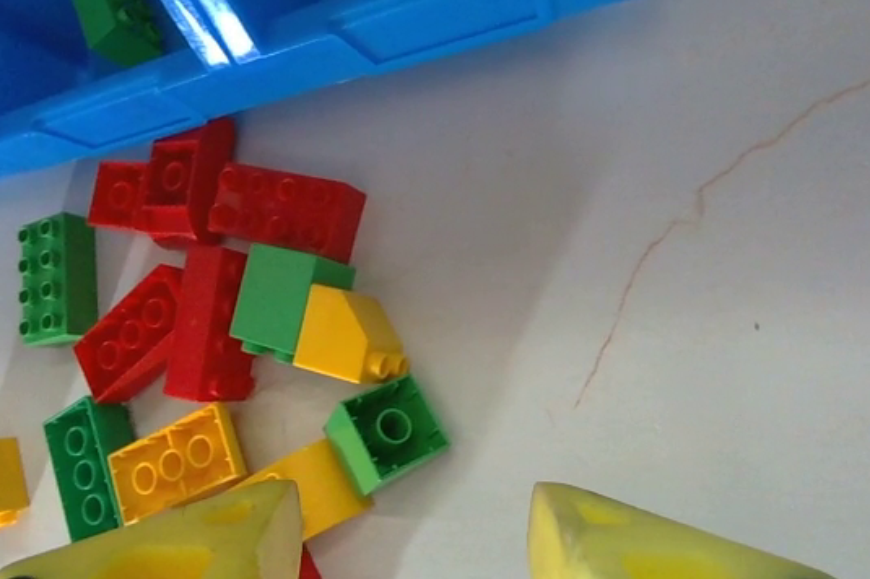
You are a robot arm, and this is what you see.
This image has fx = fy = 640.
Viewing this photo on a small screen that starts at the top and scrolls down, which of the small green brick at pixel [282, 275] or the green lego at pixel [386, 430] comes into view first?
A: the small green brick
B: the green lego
A
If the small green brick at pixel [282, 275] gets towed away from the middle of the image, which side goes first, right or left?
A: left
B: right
A
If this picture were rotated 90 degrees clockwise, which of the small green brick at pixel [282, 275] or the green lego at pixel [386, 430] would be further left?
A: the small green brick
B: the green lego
B
